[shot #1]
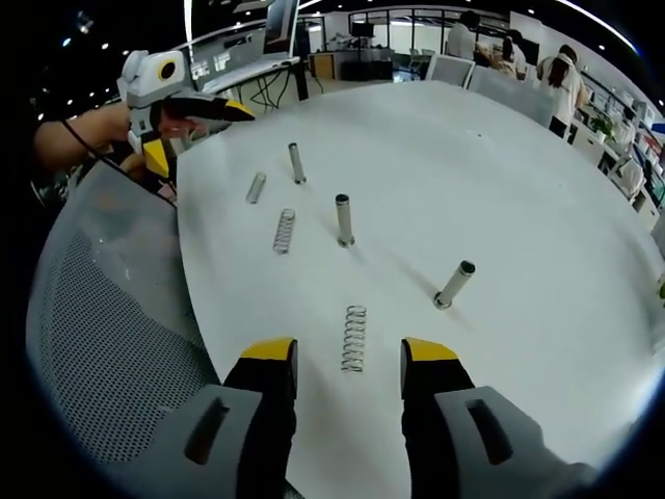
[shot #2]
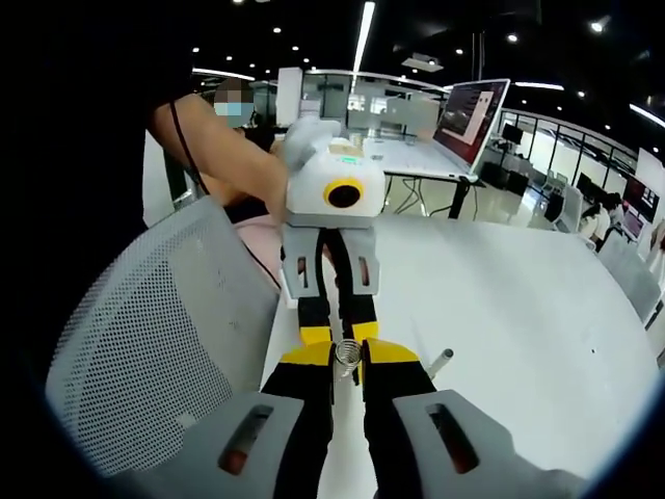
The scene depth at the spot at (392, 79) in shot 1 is 153.3 inches.
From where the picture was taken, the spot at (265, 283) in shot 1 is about 7.8 inches away.
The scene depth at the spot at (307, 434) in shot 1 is 4.5 inches.
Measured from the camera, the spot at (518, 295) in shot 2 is 12.6 inches away.
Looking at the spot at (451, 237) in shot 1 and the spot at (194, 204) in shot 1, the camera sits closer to the spot at (451, 237) in shot 1.
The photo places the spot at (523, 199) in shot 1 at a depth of 9.8 inches.
